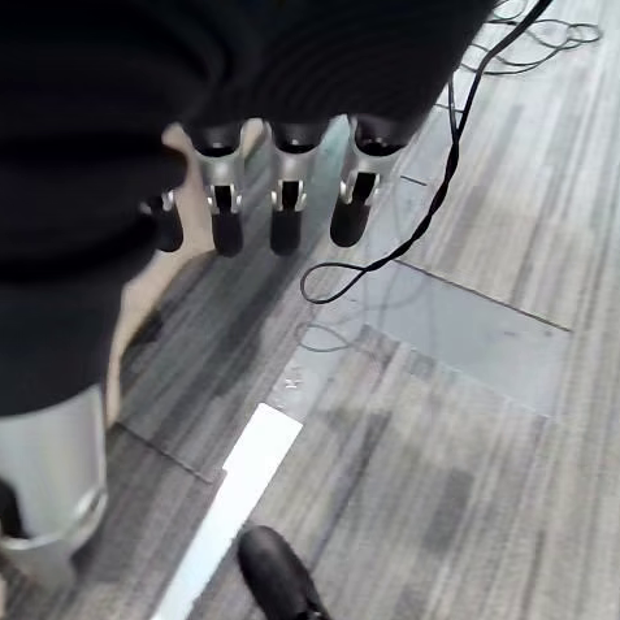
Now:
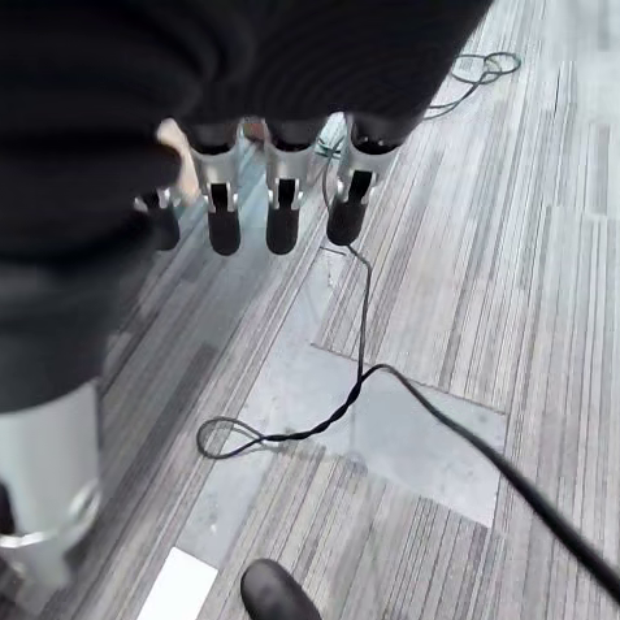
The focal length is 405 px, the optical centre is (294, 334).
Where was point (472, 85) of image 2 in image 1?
on the gripper
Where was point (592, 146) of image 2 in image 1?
on the gripper
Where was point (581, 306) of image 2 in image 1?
on the gripper
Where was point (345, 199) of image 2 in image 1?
on the gripper
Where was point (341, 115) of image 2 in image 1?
on the gripper
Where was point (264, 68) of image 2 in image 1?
on the gripper
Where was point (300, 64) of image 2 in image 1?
on the gripper
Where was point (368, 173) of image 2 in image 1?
on the gripper
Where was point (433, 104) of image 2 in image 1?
on the gripper
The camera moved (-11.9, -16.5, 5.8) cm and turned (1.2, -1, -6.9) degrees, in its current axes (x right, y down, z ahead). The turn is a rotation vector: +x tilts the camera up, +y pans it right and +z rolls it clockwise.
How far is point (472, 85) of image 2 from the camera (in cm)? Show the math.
Same point in image 1: it moves with the camera, so can't triangulate
Estimated depth ≈ 5.2 cm
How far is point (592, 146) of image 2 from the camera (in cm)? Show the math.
Same point in image 1: it moves with the camera, so can't triangulate
Estimated depth ≈ 4.9 cm
